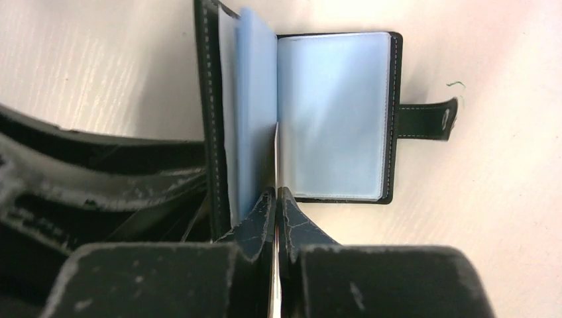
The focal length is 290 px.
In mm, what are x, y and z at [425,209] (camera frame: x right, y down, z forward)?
(96, 32, 189)

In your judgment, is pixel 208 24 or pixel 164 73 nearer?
pixel 208 24

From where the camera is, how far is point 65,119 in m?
0.18

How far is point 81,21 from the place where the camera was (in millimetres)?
174

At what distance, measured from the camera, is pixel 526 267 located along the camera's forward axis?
19.4 centimetres

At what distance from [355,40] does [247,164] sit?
89 millimetres

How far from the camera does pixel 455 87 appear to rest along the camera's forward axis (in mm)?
174

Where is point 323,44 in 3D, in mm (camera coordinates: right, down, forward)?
(24, -63, 155)

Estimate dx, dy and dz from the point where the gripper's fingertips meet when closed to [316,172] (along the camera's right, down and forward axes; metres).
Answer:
(0.023, -0.010, 0.016)

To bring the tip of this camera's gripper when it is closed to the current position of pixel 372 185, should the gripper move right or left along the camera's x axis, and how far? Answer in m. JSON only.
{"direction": "right", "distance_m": 0.055}

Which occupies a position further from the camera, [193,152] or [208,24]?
[193,152]

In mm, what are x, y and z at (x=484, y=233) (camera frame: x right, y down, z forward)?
(137, 49, 191)

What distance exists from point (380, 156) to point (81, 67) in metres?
0.19

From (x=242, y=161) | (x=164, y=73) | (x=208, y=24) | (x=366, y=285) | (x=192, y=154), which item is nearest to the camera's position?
(x=366, y=285)

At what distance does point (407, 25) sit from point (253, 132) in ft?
0.38

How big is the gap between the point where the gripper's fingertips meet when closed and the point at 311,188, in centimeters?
2.7

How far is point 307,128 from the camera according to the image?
0.530 feet

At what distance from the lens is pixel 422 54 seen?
17.1cm

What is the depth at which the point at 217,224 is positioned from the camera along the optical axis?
0.12 metres

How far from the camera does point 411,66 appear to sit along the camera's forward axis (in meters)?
0.17

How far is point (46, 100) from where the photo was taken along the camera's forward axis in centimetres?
18.3

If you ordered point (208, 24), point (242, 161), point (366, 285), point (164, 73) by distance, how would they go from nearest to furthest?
point (366, 285), point (208, 24), point (242, 161), point (164, 73)

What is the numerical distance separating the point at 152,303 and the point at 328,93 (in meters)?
0.14

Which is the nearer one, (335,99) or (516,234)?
(335,99)

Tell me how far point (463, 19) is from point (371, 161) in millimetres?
100

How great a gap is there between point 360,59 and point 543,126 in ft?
0.42

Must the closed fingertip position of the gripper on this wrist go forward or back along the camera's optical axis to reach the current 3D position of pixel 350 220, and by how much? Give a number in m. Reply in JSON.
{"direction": "forward", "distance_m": 0.043}
